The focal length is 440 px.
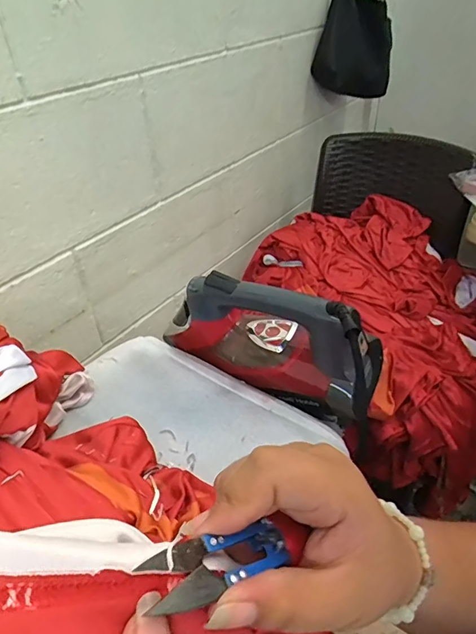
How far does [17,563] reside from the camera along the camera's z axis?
0.13 m

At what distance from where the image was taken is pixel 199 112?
0.79 m

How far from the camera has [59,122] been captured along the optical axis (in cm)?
59.2

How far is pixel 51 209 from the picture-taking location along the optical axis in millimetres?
628

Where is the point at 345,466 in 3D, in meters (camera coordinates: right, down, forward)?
(0.049, 0.068, 0.202)

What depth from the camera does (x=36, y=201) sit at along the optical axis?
1.980 ft

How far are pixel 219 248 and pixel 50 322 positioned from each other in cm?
41.8

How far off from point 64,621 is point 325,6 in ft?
3.86

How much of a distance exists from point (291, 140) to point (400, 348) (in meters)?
0.60

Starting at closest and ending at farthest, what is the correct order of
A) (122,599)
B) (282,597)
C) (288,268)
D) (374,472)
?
(122,599) → (282,597) → (374,472) → (288,268)

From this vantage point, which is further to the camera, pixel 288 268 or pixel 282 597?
pixel 288 268

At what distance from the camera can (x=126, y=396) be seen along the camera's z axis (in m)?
0.50

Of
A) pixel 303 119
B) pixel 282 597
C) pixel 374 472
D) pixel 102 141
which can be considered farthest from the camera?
pixel 303 119

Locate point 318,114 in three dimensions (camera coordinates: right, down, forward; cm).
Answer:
(21.4, -53.7, 117.2)

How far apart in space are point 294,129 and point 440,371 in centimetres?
66.5

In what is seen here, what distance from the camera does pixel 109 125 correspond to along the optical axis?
0.65m

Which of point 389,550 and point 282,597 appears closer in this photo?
point 282,597

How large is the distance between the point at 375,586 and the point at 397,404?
2.000ft

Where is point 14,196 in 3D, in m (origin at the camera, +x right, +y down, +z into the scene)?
(-0.289, -0.157, 0.575)

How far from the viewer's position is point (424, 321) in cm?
87.7

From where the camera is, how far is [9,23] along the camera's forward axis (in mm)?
503

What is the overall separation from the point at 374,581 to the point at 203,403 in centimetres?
31.3

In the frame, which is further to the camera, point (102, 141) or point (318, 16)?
point (318, 16)
